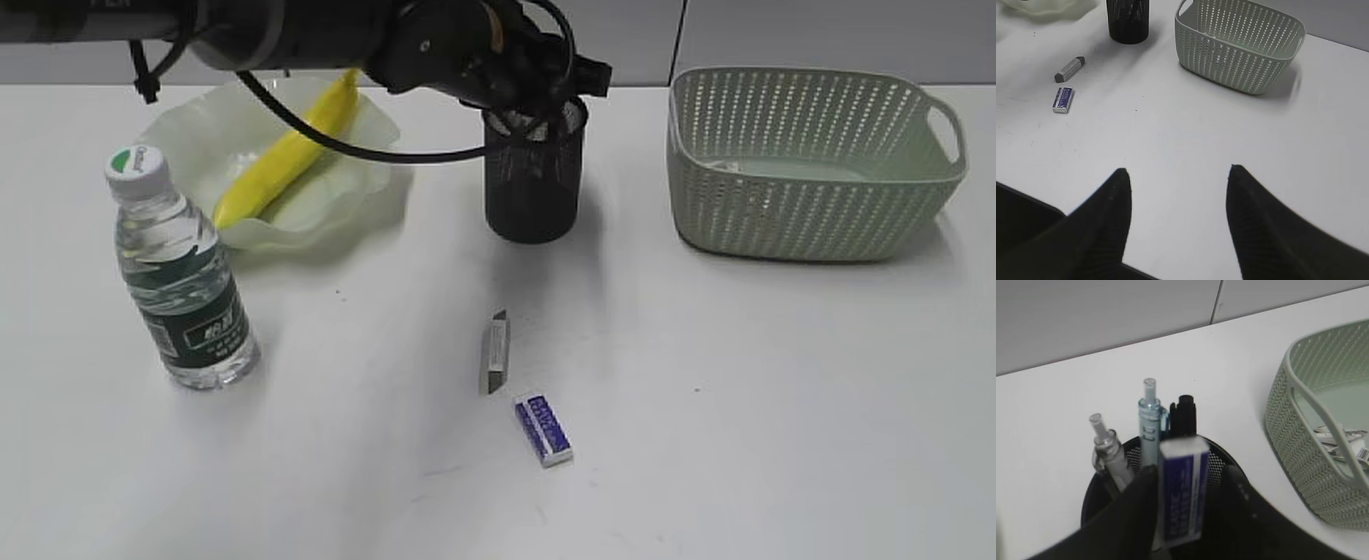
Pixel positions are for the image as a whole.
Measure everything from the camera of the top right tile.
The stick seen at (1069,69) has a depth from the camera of 472 mm.
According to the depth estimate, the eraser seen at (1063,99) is 434 mm from the camera.
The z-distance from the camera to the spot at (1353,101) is 517 mm.
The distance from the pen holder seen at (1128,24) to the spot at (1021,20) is 219 mm.
